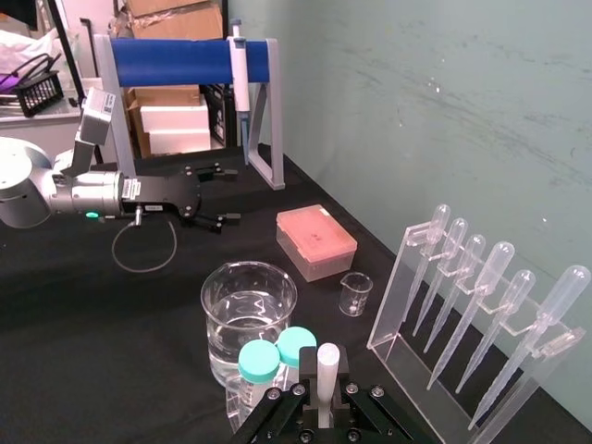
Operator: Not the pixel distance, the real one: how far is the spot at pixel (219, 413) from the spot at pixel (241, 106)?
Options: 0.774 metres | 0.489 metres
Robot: 0.489 metres
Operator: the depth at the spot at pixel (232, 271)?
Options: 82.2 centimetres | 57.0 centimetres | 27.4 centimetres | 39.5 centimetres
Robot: 39.5 centimetres
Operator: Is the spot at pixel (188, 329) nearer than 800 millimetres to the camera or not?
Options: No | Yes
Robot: Yes
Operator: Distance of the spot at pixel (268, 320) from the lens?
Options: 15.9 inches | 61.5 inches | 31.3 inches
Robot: 15.9 inches
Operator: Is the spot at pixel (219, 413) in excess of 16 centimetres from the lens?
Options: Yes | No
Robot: Yes
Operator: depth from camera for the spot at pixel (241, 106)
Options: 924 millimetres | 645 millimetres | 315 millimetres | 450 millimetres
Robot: 645 millimetres
